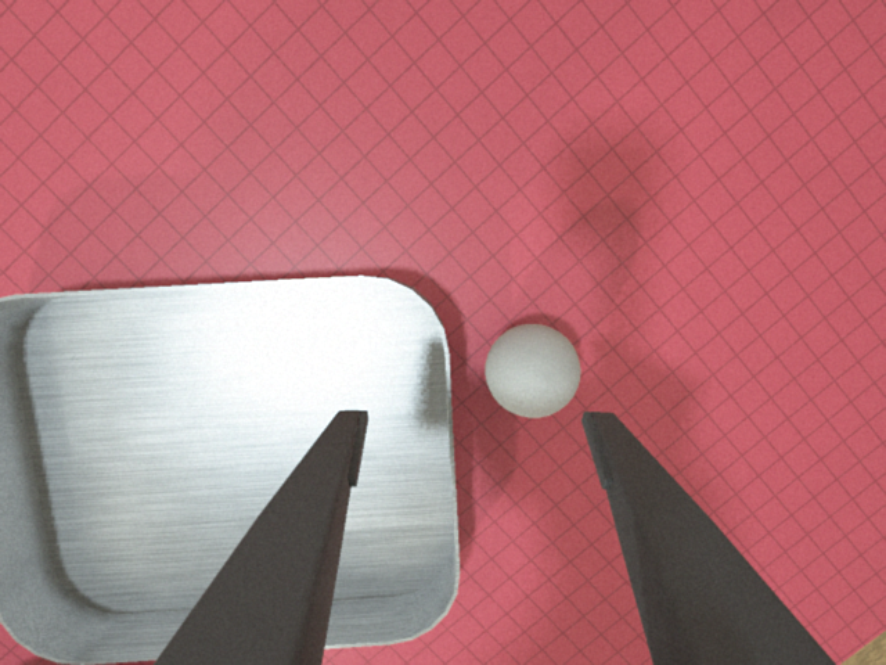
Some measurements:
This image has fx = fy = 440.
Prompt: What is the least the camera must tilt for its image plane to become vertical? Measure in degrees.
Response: 82

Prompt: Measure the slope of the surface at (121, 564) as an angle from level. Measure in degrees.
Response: 0

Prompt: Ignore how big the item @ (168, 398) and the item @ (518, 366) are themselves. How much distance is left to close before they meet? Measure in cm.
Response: 1.7

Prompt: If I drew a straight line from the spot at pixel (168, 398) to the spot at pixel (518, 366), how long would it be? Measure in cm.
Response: 17.4

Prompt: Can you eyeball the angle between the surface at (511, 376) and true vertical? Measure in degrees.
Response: 53

